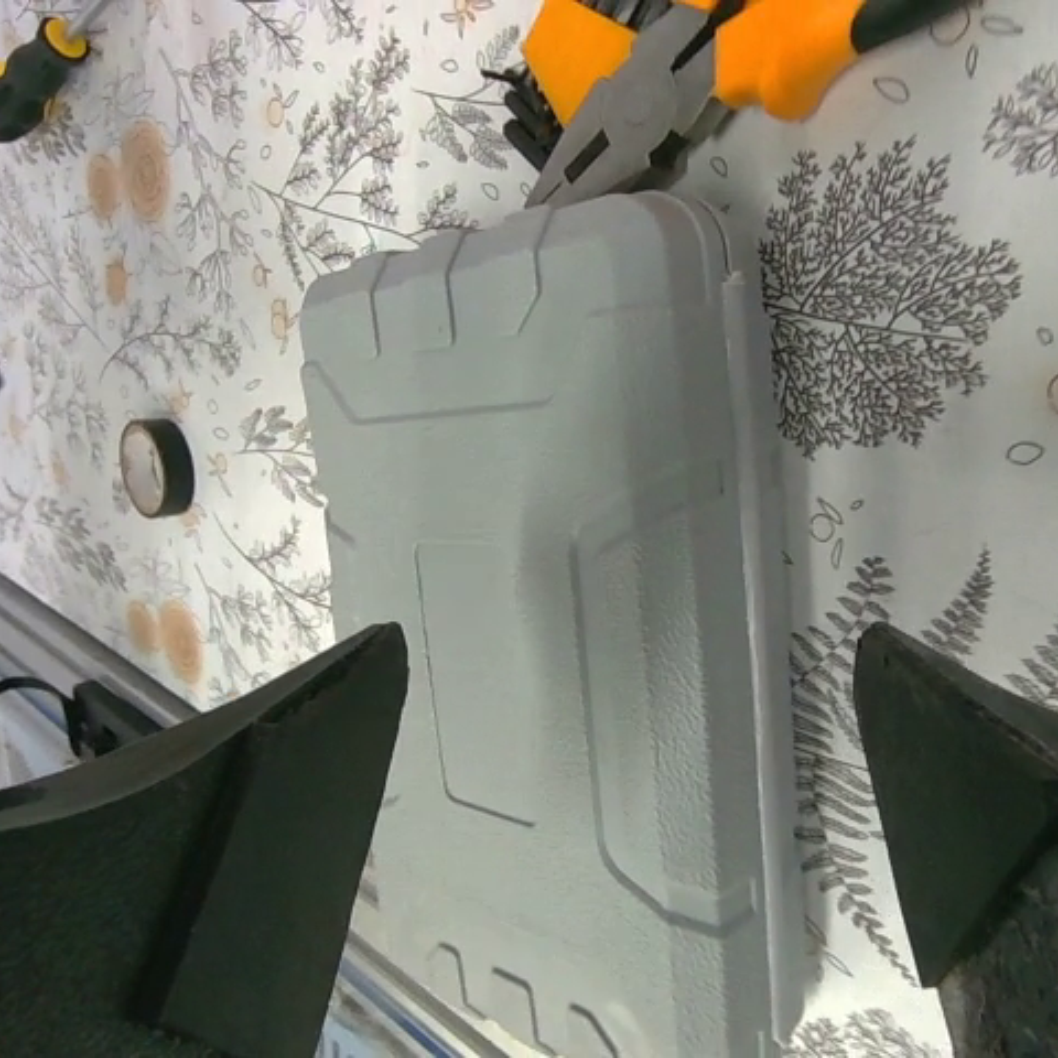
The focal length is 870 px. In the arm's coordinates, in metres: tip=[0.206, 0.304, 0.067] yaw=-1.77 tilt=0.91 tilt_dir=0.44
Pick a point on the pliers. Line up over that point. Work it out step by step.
Pliers: at (627, 82)
Where the gripper would land: (670, 629)
Gap right in the image ≈ -0.034 m
Gap up in the image ≈ 0.107 m
Image right, in the arm's axes = (cos(yaw), sin(yaw)) = (cos(-1.77), sin(-1.77)) = (-0.198, -0.980)
Image up, in the arm's axes = (-sin(yaw), cos(yaw)) = (0.980, -0.198)
Move = gap right × image right + gap up × image up = -0.034 × (-0.198, -0.980) + 0.107 × (0.980, -0.198) = (0.112, 0.012) m
Target = tip + move = (0.206, 0.304) + (0.112, 0.012) = (0.318, 0.316) m
Distance to move = √(0.112² + 0.012²) = 0.113 m
Already lined up (within 0.02 m)? 0.113 ≥ 0.02, so no
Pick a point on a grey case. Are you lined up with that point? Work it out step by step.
Grey case: at (538, 391)
Where the gripper would land: (670, 629)
Gap right in the image ≈ -0.031 m
Gap up in the image ≈ 0.044 m
Image right, in the arm's axes = (cos(yaw), sin(yaw)) = (cos(-1.77), sin(-1.77)) = (-0.198, -0.980)
Image up, in the arm's axes = (-sin(yaw), cos(yaw)) = (0.980, -0.198)
Move = gap right × image right + gap up × image up = -0.031 × (-0.198, -0.980) + 0.044 × (0.980, -0.198) = (0.049, 0.022) m
Target = tip + move = (0.206, 0.304) + (0.049, 0.022) = (0.255, 0.326) m
Distance to move = √(0.049² + 0.022²) = 0.054 m
Lined up (within 0.02 m)? 0.054 ≥ 0.02, so no
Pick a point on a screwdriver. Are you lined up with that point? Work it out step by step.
Screwdriver: at (9, 104)
Where the gripper would land: (670, 629)
Gap right in the image ≈ -0.362 m
Gap up in the image ≈ 0.163 m
Image right, in the arm's axes = (cos(yaw), sin(yaw)) = (cos(-1.77), sin(-1.77)) = (-0.198, -0.980)
Image up, in the arm's axes = (-sin(yaw), cos(yaw)) = (0.980, -0.198)
Move = gap right × image right + gap up × image up = -0.362 × (-0.198, -0.980) + 0.163 × (0.980, -0.198) = (0.231, 0.322) m
Target = tip + move = (0.206, 0.304) + (0.231, 0.322) = (0.437, 0.626) m
Distance to move = √(0.231² + 0.322²) = 0.396 m
Lined up (within 0.02 m)? 0.396 ≥ 0.02, so no
